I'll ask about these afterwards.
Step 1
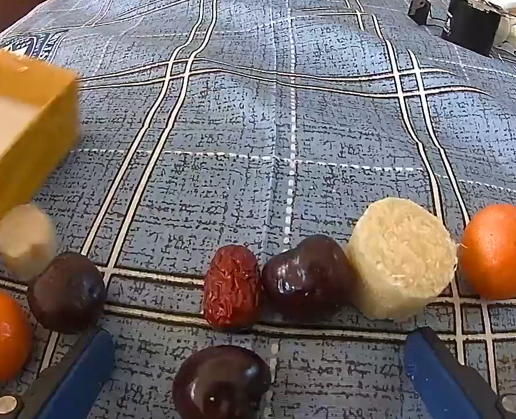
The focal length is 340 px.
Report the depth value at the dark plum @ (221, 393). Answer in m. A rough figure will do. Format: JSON {"answer_m": 0.08}
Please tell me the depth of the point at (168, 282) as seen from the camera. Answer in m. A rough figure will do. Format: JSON {"answer_m": 0.13}
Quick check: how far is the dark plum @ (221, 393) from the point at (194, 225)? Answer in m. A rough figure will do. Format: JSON {"answer_m": 0.08}
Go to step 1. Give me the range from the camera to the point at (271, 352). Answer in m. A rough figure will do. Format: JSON {"answer_m": 0.11}
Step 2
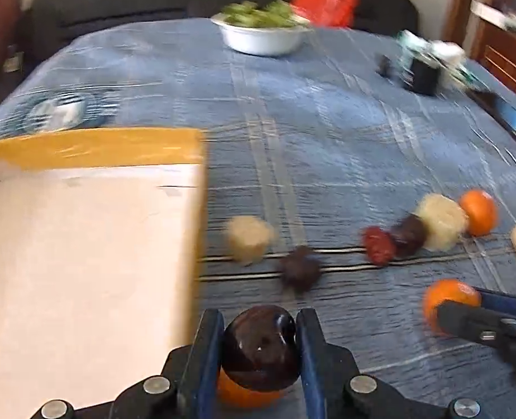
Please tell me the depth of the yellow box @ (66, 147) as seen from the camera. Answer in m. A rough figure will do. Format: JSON {"answer_m": 0.26}
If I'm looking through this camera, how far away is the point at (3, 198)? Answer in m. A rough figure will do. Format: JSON {"answer_m": 0.24}
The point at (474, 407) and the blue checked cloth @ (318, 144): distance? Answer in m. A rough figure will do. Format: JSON {"answer_m": 0.28}
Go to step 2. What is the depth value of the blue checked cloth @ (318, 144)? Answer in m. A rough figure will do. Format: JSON {"answer_m": 0.31}
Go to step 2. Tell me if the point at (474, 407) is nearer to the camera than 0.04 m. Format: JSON {"answer": false}
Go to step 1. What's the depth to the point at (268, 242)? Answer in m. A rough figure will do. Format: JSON {"answer_m": 0.14}
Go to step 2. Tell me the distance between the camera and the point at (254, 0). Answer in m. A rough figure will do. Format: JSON {"answer_m": 1.29}
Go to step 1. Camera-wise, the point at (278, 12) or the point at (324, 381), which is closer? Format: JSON {"answer": "point at (324, 381)"}
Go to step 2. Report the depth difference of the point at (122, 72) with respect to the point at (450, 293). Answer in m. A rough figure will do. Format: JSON {"answer_m": 0.26}
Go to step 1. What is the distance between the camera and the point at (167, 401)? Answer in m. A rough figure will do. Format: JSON {"answer_m": 0.10}
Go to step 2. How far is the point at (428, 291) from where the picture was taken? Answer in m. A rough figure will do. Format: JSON {"answer_m": 0.21}
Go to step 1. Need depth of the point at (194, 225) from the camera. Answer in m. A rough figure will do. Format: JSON {"answer_m": 0.14}
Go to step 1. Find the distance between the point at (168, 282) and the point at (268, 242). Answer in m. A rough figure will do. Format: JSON {"answer_m": 0.04}
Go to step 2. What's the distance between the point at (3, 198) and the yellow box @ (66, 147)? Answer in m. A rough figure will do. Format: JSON {"answer_m": 0.08}
